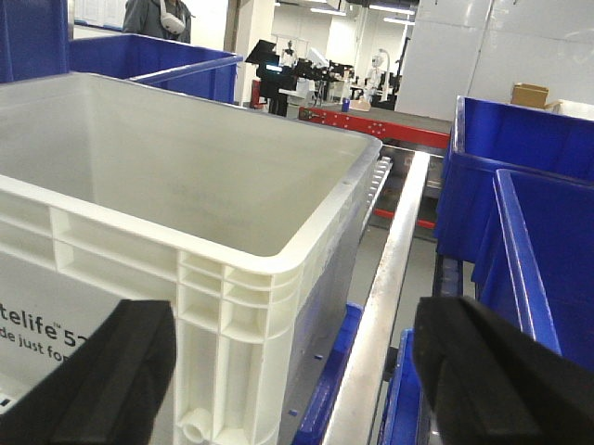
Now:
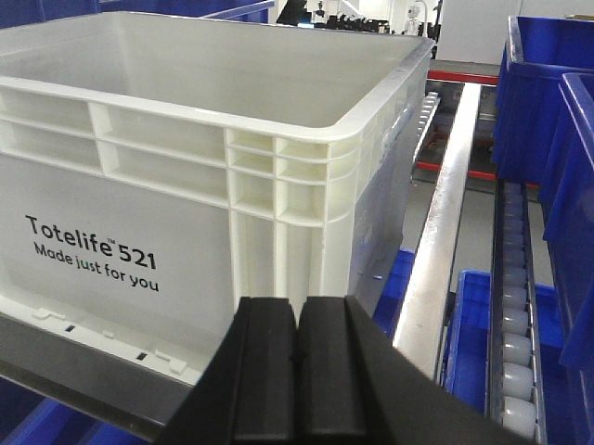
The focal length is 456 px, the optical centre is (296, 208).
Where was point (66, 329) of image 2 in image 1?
[1, 403]
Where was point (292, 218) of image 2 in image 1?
[235, 333]
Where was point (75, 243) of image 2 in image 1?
[20, 322]
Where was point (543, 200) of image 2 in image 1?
[476, 280]
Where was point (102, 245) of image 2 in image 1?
[47, 328]
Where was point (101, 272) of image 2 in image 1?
[43, 352]
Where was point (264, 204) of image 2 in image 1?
[209, 314]
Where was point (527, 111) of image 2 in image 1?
[465, 197]
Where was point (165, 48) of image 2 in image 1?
[131, 112]
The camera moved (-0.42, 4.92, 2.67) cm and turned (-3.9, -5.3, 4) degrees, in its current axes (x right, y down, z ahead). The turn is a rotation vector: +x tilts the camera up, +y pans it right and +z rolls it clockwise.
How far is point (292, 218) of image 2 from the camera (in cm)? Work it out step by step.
In image 1: (235, 333)
Lens distortion: small
Corrected for the turn = (235, 333) rotated by (3.9, 5.3, -4) degrees = (286, 302)
Parallax in y = 302 - 218 = 84 px
Pixels from centre = 302 - 208 = 94 px
Depth = (focal length × move down - pixels from centre × move ahead) / parallax = (456 × 4.92 - 94 × 2.67) / 84 = (2243.52 - 250.98) / 84 = 1992.54 / 84 = 23.7 cm
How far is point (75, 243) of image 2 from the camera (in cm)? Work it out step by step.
In image 1: (20, 322)
Lens distortion: small
Corrected for the turn = (20, 322) rotated by (3.9, 5.3, -4) degrees = (85, 301)
Parallax in y = 301 - 243 = 58 px
Pixels from centre = 301 - 208 = 93 px
Depth = (focal length × move down - pixels from centre × move ahead) / parallax = (456 × 4.92 - 93 × 2.67) / 58 = (2243.52 - 248.31) / 58 = 1995.21 / 58 = 34.4 cm
